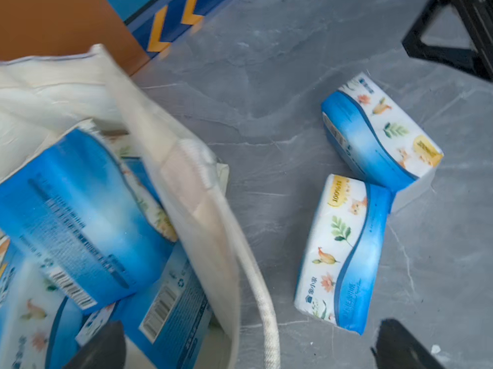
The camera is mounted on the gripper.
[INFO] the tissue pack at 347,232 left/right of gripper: right
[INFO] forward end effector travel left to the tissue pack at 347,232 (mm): 198
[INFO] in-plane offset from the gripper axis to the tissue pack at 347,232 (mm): 92 right; 128 down
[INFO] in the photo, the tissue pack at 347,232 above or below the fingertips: above
